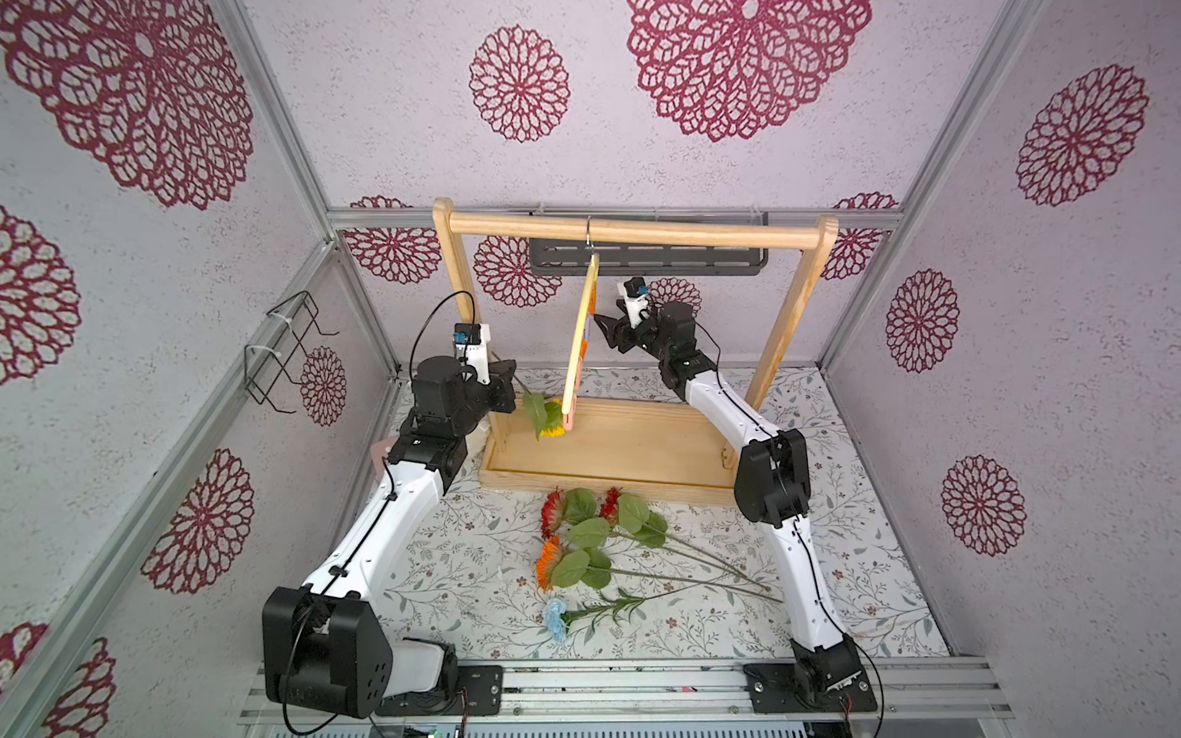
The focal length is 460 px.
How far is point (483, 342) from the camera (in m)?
0.689
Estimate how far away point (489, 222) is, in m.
0.633
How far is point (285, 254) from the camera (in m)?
0.849
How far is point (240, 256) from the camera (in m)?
0.737
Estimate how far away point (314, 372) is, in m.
0.939
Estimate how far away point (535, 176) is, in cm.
89.7
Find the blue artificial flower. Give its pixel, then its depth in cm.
(556, 617), 78.7 cm
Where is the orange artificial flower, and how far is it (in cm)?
(557, 566), 81.9 cm
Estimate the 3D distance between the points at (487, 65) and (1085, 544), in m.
1.150
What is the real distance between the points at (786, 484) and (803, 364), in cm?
70.9
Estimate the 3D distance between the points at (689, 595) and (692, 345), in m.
0.466
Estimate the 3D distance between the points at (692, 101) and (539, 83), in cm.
26.6
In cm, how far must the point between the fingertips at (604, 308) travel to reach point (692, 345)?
22.8
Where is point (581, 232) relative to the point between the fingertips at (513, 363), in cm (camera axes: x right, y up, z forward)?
12.0, 16.1, -17.2
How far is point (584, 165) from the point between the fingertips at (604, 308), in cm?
27.4
